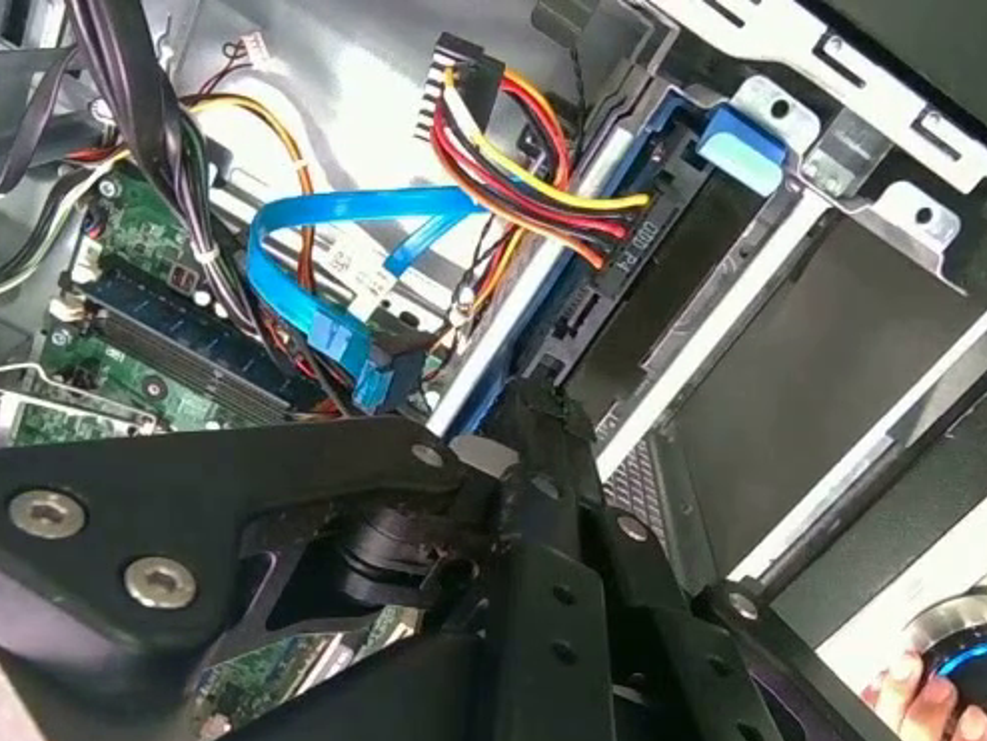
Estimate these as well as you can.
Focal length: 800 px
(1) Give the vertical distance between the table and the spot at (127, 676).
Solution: About 10.8 inches
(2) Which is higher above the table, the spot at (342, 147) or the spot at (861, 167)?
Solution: The spot at (861, 167)
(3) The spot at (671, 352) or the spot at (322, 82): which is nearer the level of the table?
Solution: The spot at (322, 82)
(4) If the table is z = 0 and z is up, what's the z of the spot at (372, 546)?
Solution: About 9.2 inches
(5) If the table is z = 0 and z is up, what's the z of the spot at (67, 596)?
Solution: About 10.7 inches
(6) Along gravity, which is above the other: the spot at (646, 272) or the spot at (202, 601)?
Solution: The spot at (202, 601)
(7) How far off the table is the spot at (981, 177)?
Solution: About 6.7 inches
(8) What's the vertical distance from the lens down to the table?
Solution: About 12.7 inches
